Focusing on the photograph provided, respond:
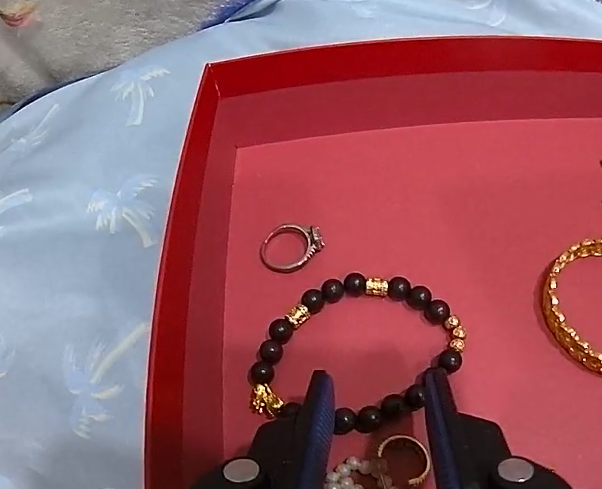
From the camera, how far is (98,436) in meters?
0.153

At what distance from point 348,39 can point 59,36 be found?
21.9cm

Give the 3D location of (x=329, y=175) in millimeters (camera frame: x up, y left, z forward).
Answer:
(30, -12, 198)

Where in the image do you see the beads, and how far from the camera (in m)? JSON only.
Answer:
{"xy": [356, 349], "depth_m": 0.150}

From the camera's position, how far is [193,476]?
0.110 metres

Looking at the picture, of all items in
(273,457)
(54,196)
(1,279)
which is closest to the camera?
(273,457)

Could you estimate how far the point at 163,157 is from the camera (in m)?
0.243

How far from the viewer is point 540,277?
154 millimetres

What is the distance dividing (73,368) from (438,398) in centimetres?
15.0

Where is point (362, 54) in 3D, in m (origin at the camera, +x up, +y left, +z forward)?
(0.080, -0.023, 0.182)

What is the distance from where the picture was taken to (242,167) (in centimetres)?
20.9

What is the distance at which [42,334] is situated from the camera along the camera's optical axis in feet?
0.614

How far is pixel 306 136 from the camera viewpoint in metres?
0.213

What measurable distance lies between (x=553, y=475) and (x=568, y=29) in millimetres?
260

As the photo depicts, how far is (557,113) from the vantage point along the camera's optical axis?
0.654 feet

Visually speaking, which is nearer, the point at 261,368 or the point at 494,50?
the point at 261,368

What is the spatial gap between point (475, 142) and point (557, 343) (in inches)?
4.00

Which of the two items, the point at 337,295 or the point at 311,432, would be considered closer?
the point at 311,432
